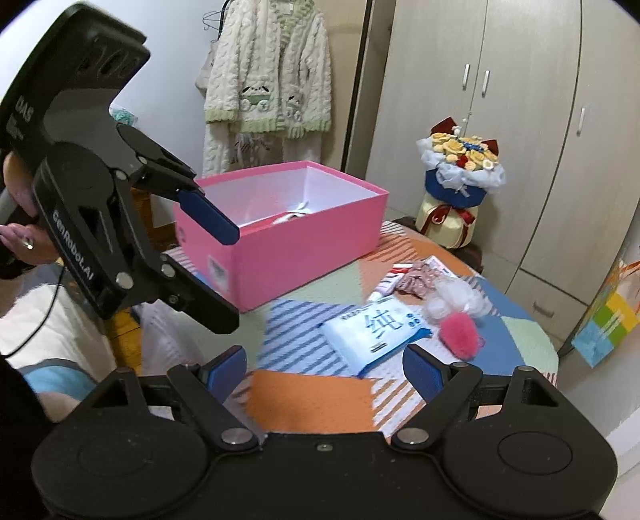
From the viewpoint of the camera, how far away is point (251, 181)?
1.641 ft

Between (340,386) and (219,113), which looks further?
(219,113)

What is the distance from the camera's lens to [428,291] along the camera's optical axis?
0.416m

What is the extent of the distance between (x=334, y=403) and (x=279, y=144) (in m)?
1.436

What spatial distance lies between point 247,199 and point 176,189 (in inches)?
13.44

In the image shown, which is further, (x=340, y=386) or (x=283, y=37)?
(x=283, y=37)

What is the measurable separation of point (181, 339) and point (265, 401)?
124mm

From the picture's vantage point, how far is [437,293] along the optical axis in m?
0.378

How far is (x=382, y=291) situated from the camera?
40.9 cm

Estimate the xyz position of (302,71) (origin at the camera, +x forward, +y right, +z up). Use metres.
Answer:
(1.030, -0.091, 0.896)

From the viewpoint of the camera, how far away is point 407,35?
791 millimetres

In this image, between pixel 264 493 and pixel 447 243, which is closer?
pixel 264 493

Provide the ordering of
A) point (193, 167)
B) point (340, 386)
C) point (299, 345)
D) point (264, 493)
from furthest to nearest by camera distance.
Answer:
point (193, 167), point (299, 345), point (340, 386), point (264, 493)

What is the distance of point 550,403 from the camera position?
6.3 centimetres

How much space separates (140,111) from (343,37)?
3.540 feet

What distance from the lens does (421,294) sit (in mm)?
420

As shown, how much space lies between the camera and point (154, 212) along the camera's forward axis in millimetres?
1547

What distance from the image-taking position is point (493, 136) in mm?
807

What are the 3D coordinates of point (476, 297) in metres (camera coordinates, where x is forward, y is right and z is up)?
(0.362, 0.204, -0.019)

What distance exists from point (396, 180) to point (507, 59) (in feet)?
2.183

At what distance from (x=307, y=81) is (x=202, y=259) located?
1079mm

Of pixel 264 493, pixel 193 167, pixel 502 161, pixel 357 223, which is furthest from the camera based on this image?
pixel 193 167

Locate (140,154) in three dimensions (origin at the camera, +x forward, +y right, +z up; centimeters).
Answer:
(15.5, -12.0, 8.4)
